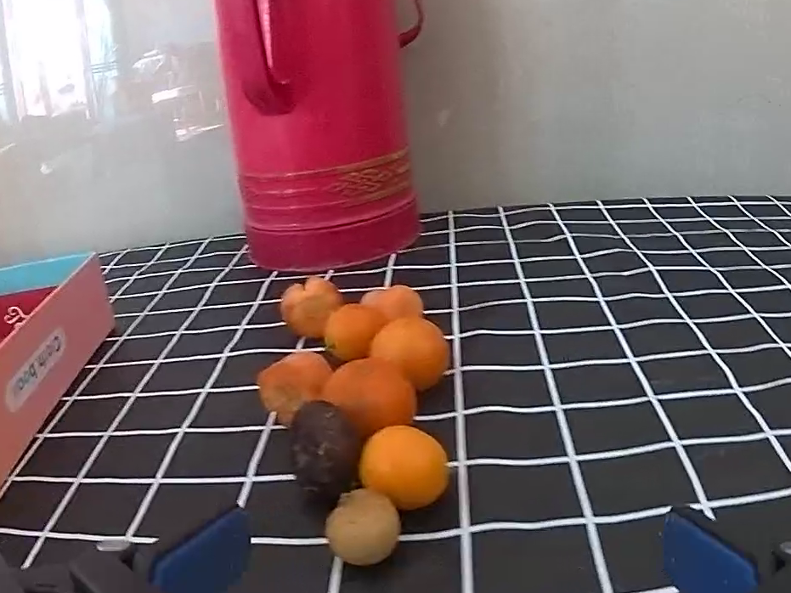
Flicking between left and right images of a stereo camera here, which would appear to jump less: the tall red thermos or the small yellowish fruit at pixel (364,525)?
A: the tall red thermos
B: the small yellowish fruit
A
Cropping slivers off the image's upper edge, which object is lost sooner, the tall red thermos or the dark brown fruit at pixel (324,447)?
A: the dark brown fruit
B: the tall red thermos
B
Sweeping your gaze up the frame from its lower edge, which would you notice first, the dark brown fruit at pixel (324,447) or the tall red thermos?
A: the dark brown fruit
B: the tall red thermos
A
